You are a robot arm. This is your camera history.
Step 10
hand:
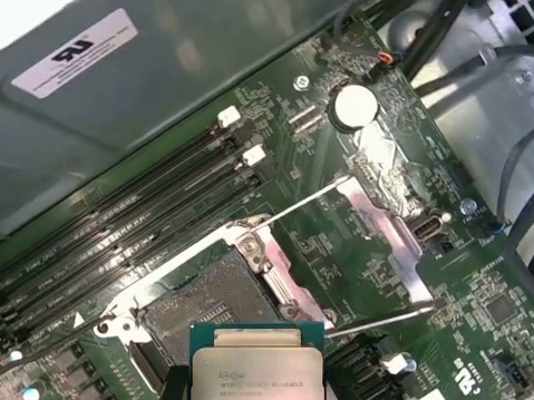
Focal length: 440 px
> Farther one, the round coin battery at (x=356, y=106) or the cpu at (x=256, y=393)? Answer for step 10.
the round coin battery
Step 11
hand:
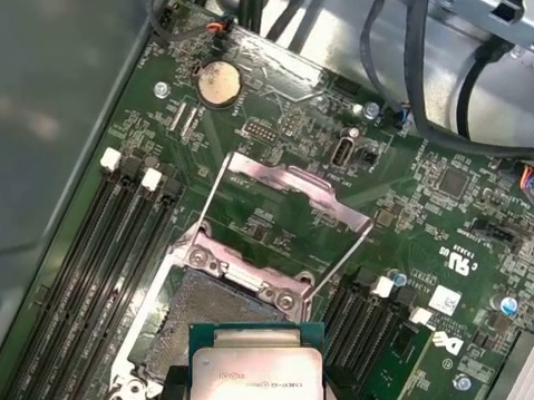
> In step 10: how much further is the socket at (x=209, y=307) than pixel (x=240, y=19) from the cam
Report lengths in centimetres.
about 6.4cm
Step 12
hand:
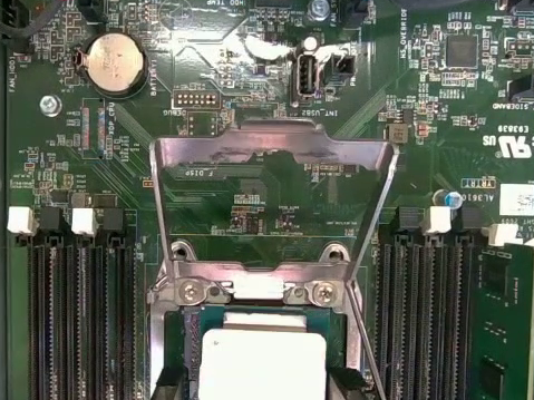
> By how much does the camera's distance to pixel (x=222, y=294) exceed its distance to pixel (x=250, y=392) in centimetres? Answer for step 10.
about 6.9cm
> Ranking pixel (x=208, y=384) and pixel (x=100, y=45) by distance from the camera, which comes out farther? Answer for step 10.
pixel (x=208, y=384)
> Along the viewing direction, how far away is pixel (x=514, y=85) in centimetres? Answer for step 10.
about 24.1cm
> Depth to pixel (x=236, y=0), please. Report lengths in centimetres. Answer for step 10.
about 13.1cm
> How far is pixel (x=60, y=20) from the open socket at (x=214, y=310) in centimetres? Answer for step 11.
about 13.9cm
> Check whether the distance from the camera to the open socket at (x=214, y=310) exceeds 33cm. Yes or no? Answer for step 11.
no
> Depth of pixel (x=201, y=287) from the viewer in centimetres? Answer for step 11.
about 21.0cm
